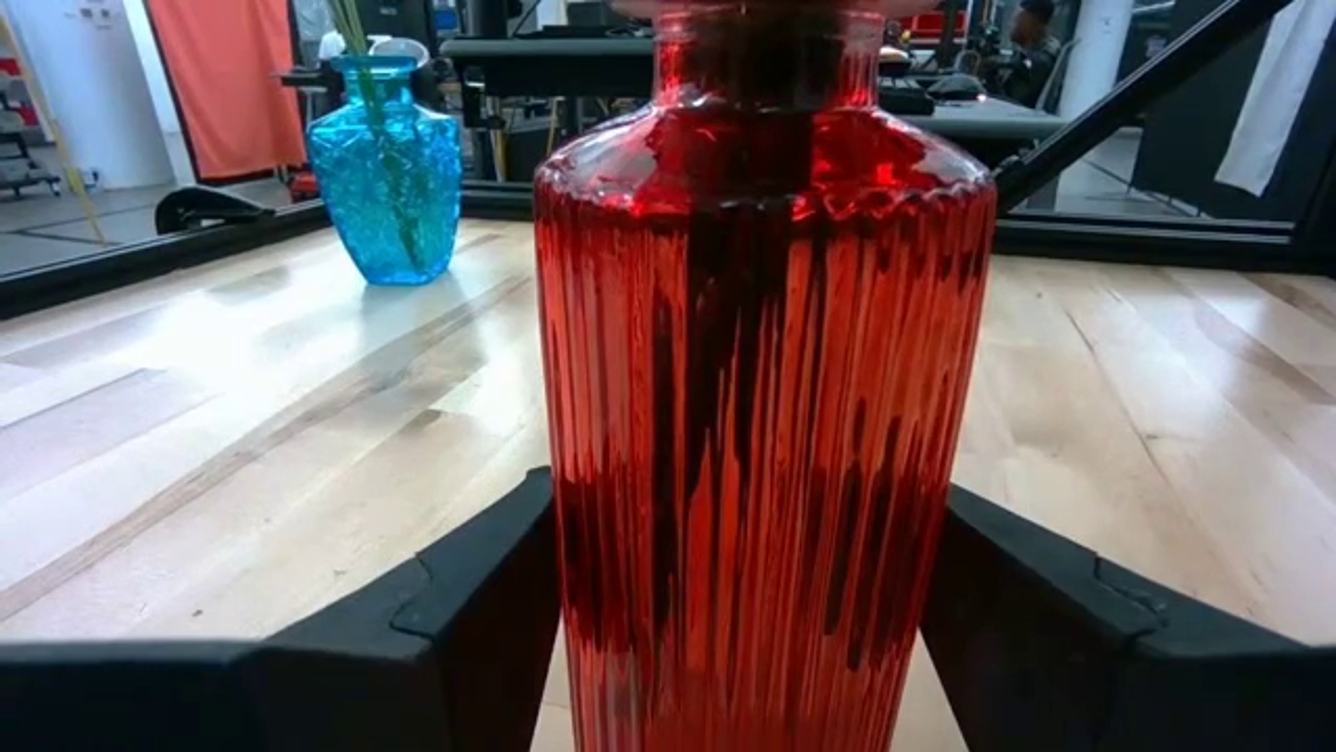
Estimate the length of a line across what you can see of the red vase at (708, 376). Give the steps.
Actual size ≈ 4.8 cm
Edges: (545, 376), (969, 376)
Size in pixels = 969 - 545 = 424 px
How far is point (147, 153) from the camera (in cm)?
484.1
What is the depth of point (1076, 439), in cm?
24.6
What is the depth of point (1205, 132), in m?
3.441
